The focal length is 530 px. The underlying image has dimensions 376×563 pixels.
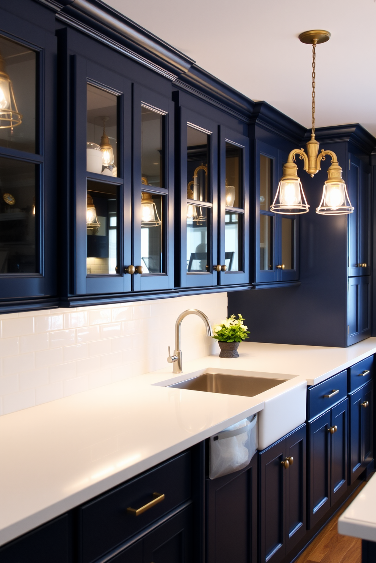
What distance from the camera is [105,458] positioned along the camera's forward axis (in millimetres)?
1527

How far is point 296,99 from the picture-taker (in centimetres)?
307

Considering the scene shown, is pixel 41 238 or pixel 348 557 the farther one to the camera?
pixel 348 557

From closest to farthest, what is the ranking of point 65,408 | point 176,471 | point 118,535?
1. point 118,535
2. point 176,471
3. point 65,408

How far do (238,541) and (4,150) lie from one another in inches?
67.4

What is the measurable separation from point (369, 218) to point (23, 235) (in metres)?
3.21

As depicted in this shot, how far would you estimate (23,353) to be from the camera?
6.73 feet

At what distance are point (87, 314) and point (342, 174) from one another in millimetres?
2168

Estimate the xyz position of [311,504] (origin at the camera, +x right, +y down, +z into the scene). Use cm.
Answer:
(66, 119, 280)

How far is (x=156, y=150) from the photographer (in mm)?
2279

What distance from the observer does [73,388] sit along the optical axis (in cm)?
229

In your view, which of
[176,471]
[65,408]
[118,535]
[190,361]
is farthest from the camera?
[190,361]

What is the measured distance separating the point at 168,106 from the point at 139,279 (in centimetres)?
82

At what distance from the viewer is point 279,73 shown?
266cm

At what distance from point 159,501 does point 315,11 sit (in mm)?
1863

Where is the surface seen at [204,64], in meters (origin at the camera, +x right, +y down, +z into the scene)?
(0.08, -1.05, 2.55)

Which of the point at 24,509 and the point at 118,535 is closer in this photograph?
the point at 24,509

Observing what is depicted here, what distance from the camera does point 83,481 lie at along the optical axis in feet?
4.49

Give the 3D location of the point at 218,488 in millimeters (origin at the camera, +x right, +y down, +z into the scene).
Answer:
(113, 770, 1952)

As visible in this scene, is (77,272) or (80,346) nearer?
(77,272)

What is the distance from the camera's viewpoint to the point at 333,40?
228 cm

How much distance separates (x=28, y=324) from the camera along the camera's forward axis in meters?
2.07

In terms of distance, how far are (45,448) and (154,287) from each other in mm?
849
